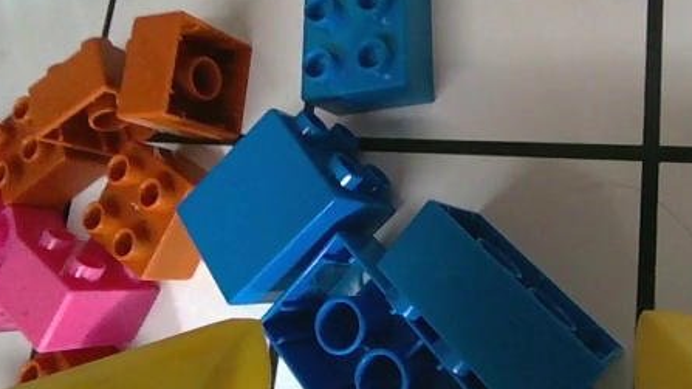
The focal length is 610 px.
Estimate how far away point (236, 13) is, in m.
0.209
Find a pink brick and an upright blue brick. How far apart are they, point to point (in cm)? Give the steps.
Pink brick: at (48, 279), depth: about 17.1 cm
Upright blue brick: at (366, 16), depth: about 16.3 cm
Gap across the image: about 11.6 cm
Depth gap = 17.1 - 16.3 = 0.8 cm
Straight-line distance = sqrt(gap across the image^2 + depth gap^2) = sqrt(11.6^2 + 0.8^2) = 11.6 cm
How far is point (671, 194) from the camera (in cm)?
14.2
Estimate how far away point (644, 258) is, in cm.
14.1
